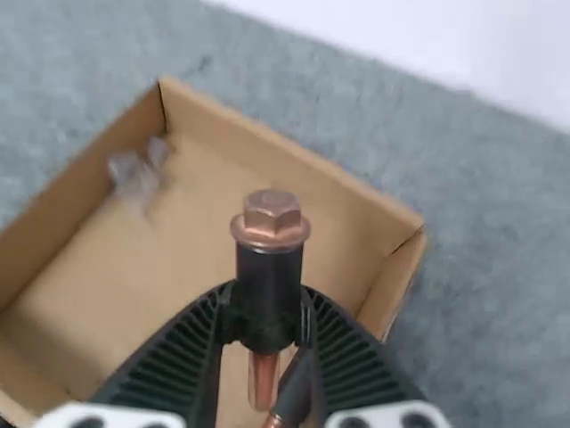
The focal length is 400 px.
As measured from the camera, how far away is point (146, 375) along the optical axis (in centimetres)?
8.2

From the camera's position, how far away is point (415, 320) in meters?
0.212

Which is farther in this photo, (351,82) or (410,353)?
(351,82)

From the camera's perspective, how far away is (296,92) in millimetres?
274

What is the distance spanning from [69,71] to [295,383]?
0.241m

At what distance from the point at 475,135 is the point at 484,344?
0.447 ft

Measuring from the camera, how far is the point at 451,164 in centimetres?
25.8

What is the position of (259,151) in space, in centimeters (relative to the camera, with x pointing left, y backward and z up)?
(1.8, -21.1, 3.3)

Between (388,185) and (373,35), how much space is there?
0.343 feet

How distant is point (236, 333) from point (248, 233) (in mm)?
31

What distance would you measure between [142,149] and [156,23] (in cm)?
12.4

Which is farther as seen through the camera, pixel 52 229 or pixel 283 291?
pixel 52 229

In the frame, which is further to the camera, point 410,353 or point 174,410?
point 410,353

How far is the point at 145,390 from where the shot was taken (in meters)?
0.080

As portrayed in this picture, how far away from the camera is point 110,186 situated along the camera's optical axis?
0.218m

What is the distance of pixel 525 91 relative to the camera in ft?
0.860

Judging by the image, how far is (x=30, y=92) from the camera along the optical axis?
256 millimetres

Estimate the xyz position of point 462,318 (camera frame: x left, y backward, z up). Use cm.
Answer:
(-9.1, -21.5, -5.6)

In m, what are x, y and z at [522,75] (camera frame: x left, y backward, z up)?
(-0.144, -0.253, 0.087)

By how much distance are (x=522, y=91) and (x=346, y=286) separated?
0.176 meters

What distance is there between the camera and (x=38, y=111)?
250mm

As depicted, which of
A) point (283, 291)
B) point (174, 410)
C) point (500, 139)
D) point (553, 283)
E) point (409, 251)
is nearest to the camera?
point (174, 410)

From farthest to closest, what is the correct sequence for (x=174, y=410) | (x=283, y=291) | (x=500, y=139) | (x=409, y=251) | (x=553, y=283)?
(x=500, y=139)
(x=553, y=283)
(x=409, y=251)
(x=283, y=291)
(x=174, y=410)
